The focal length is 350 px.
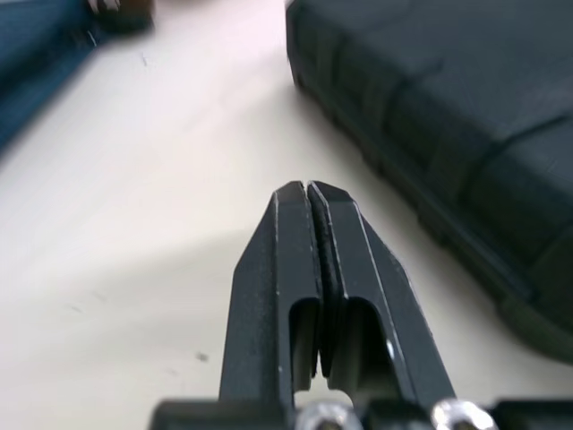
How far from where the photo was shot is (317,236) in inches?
2.76

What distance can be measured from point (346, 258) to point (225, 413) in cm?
3.1

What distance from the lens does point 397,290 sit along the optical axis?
60mm

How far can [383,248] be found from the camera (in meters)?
0.066

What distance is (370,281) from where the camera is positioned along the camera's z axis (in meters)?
0.060

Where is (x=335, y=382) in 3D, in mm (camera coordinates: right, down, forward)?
(9, 32, 66)

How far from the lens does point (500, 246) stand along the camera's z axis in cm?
13.2

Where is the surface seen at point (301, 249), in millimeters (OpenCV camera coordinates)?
(3, 6, 64)

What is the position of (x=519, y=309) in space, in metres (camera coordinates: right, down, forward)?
(0.088, 0.036, 0.130)

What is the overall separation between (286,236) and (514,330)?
0.118 metres

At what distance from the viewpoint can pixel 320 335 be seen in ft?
0.204

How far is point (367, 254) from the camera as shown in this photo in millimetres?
64

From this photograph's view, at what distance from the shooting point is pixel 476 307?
0.455 feet

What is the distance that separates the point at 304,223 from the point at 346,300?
0.059 feet

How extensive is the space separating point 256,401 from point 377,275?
28mm

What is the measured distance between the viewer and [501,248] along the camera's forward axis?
13.2 centimetres
